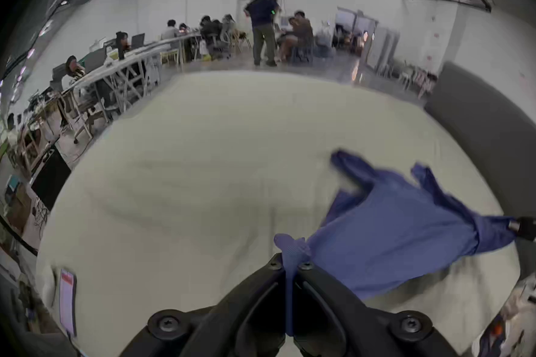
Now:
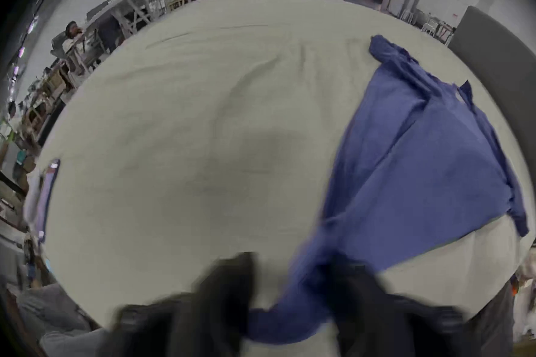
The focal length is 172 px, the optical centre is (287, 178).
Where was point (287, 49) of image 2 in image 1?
[259, 221]
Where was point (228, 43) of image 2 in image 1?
[207, 202]
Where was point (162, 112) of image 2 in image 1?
[171, 292]
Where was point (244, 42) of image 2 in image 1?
[221, 204]
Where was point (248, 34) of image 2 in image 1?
[225, 187]
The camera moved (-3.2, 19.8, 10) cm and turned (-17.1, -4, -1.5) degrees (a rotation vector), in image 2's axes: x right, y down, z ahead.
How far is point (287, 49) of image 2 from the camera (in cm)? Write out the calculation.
Match in image 1: (259, 221)
Lens distortion: too large to triangulate
Depth by eye ≈ 23.5 cm
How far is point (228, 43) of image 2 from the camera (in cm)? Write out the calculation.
Match in image 1: (207, 202)
Lens distortion: too large to triangulate
Depth by eye ≈ 24.3 cm
